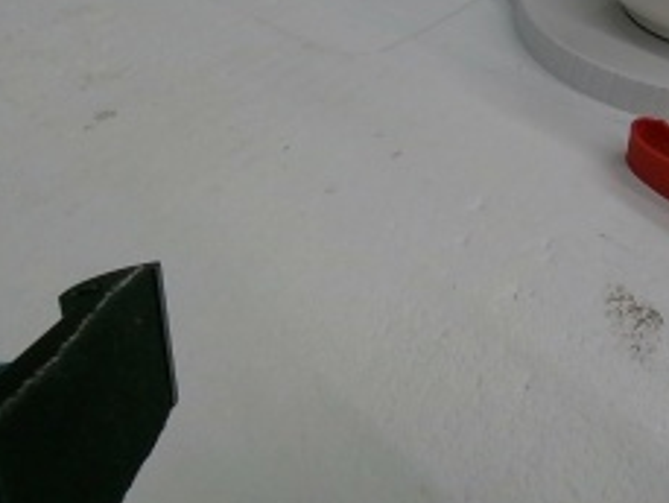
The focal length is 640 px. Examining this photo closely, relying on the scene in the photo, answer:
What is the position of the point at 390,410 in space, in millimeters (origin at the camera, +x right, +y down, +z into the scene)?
(15, 43, 171)

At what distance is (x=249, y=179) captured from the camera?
243mm

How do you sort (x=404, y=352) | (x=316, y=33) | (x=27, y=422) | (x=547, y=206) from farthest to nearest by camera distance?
(x=316, y=33) → (x=547, y=206) → (x=404, y=352) → (x=27, y=422)

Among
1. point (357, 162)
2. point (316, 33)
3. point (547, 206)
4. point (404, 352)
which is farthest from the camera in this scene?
point (316, 33)

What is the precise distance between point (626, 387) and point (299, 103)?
175mm

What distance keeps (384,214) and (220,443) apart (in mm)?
97

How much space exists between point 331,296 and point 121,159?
0.365 feet

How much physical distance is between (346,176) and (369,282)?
0.175 feet

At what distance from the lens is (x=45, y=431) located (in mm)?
69

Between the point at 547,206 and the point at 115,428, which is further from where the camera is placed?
the point at 547,206

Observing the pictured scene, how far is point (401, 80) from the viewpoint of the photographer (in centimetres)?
28.6

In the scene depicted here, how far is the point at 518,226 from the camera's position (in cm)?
21.7

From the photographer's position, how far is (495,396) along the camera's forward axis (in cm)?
17.2

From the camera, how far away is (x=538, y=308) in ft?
0.630

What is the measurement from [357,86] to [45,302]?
0.511 feet

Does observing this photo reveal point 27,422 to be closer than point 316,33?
Yes

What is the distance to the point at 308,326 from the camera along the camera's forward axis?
0.634ft

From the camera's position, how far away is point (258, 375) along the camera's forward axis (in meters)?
0.182

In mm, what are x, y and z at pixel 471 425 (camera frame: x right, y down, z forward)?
(37, 46, 166)

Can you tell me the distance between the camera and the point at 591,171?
235mm

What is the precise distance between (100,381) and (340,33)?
0.270m

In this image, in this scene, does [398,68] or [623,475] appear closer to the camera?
[623,475]

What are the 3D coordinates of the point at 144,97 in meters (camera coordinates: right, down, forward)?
(-0.082, -0.067, 0.286)
